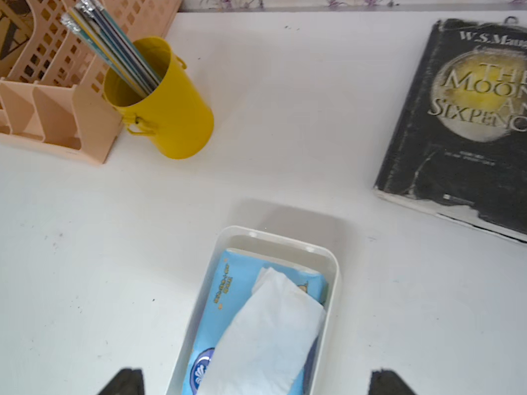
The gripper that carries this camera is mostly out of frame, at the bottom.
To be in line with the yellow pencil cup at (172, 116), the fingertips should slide 9.5 cm left.
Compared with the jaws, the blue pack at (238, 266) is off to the left.
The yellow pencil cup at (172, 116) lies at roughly 39.5 cm from the camera.
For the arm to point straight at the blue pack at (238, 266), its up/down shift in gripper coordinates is 10.9 cm down.
